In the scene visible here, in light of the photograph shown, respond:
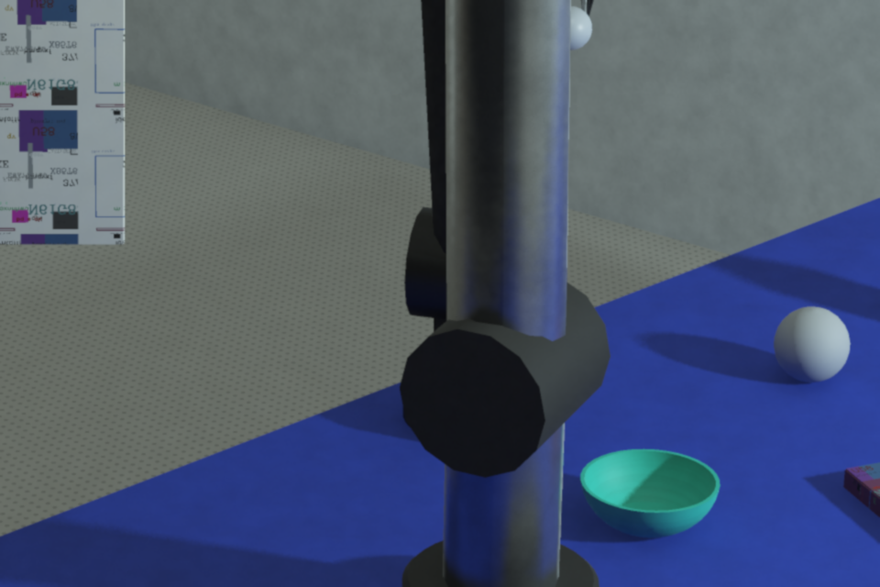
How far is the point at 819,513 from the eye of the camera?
2.080m

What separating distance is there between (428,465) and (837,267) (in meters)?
0.578

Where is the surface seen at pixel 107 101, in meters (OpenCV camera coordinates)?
(-0.244, -0.141, 1.971)

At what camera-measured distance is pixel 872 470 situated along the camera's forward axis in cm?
211.4

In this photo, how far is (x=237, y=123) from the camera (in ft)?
18.068

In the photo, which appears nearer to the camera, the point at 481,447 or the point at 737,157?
the point at 481,447

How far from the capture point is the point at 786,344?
2.276 metres

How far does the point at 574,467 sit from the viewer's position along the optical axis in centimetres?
214.6

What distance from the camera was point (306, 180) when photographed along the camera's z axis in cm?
520.9

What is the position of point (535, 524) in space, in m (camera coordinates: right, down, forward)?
(0.066, 0.159, 1.853)

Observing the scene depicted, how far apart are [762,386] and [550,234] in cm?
56.9

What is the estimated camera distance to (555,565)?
1888 mm

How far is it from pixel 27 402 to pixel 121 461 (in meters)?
0.268

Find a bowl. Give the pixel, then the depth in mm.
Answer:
[649,491], 2089 mm

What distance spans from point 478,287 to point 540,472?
5.72 inches

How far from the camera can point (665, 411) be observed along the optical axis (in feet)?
7.365

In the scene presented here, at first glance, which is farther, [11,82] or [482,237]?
[11,82]

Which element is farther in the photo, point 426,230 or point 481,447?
point 426,230
